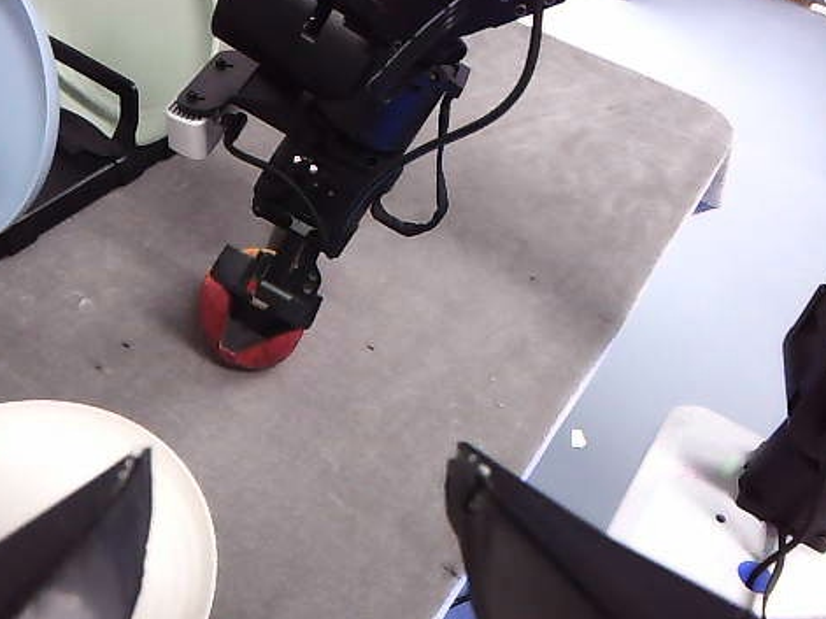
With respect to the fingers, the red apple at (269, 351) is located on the left.
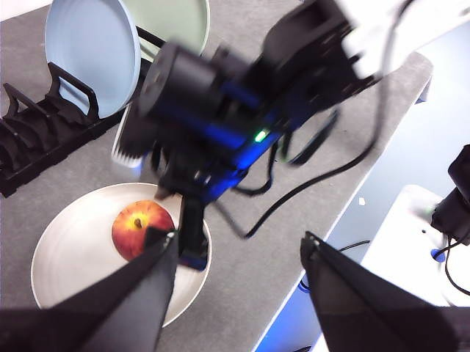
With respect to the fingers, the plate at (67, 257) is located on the left.
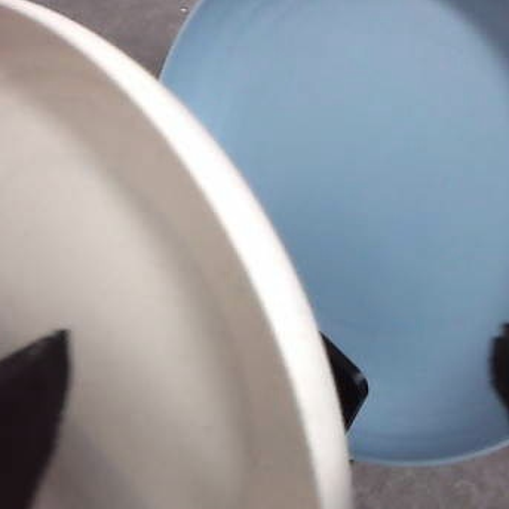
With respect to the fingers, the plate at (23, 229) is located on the left.
